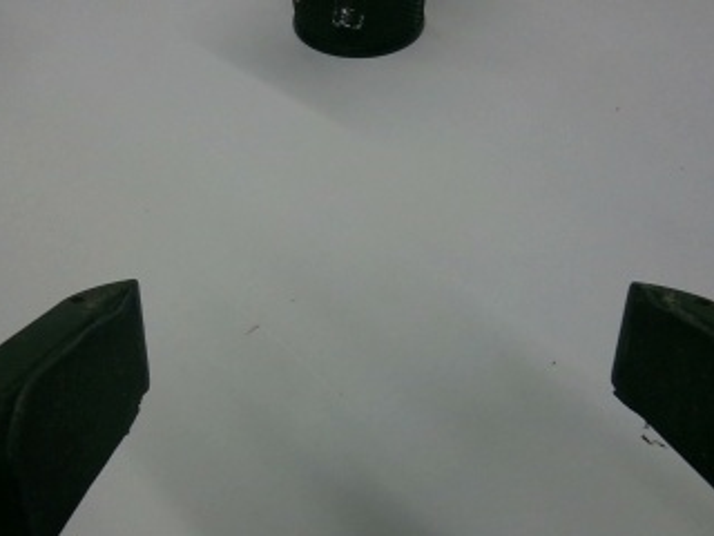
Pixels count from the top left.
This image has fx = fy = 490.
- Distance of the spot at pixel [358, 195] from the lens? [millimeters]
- 223 millimeters
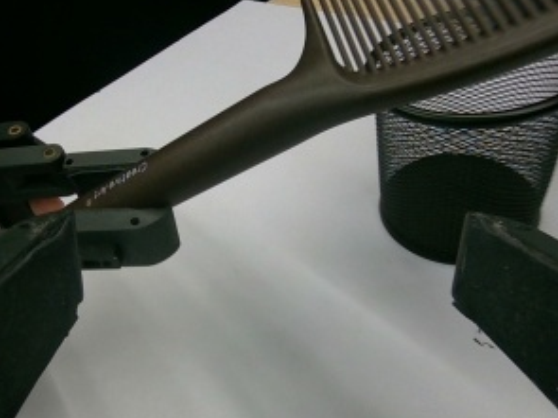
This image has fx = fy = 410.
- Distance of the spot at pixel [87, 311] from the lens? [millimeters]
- 258 millimeters
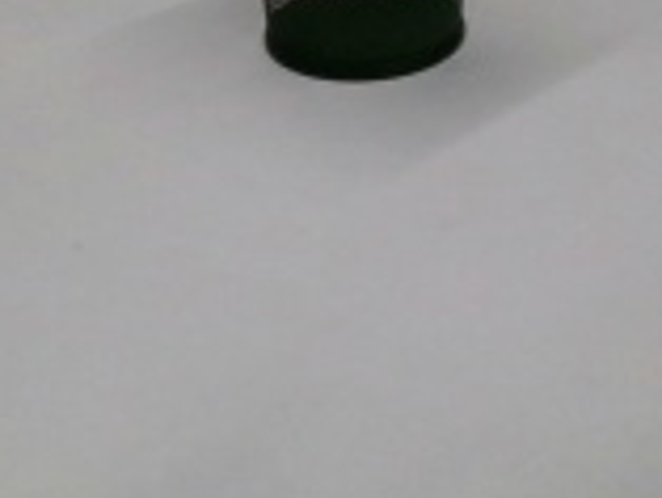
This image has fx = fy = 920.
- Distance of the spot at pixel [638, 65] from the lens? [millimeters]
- 350 millimeters
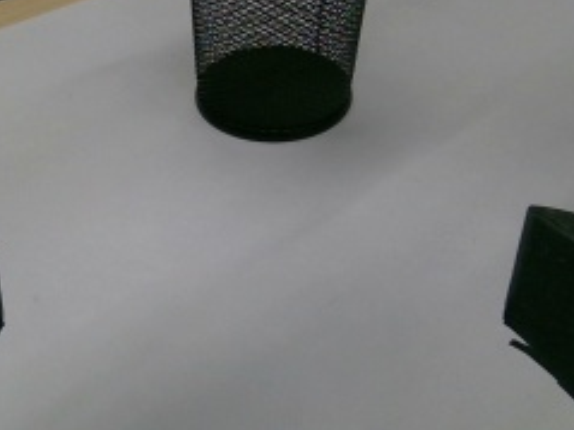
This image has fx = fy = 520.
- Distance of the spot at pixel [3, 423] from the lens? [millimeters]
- 153 millimeters
